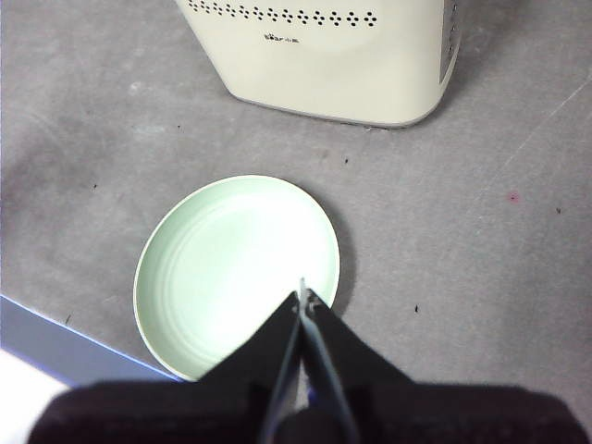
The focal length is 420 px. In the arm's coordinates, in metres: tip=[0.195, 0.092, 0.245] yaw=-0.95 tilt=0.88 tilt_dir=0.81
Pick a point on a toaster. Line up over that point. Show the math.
Toaster: pixel (368, 62)
Going straight down, the gripper lands at: (361, 386)
Error right in the picture: about 0.027 m
Error up in the picture: about 0.236 m
Picture right, in the arm's axes = (cos(yaw), sin(yaw)) = (cos(-0.95), sin(-0.95)) = (0.582, -0.813)
Picture up, in the arm's axes = (-sin(yaw), cos(yaw)) = (0.813, 0.582)
Move = error right * picture right + error up * picture up = 0.027 * (0.582, -0.813) + 0.236 * (0.813, 0.582) = (0.208, 0.115) m
New position = tip + move = (0.195, 0.092) + (0.208, 0.115) = (0.403, 0.207) m
Distance to move = sqrt(0.208^2 + 0.115^2) = 0.238 m
Lined up before moving (within 0.02 m)? 0.238 >= 0.02, so no
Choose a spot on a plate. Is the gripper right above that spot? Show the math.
Plate: pixel (235, 247)
Going straight down, the gripper lands at: (361, 386)
Error right in the picture: about -0.117 m
Error up in the picture: about 0.129 m
Picture right, in the arm's axes = (cos(yaw), sin(yaw)) = (cos(-0.95), sin(-0.95)) = (0.582, -0.813)
Picture up, in the arm's axes = (-sin(yaw), cos(yaw)) = (0.813, 0.582)
Move = error right * picture right + error up * picture up = -0.117 * (0.582, -0.813) + 0.129 * (0.813, 0.582) = (0.037, 0.170) m
New position = tip + move = (0.195, 0.092) + (0.037, 0.170) = (0.232, 0.262) m
Distance to move = sqrt(0.037^2 + 0.170^2) = 0.174 m
Lined up (within 0.02 m)? 0.174 >= 0.02, so no
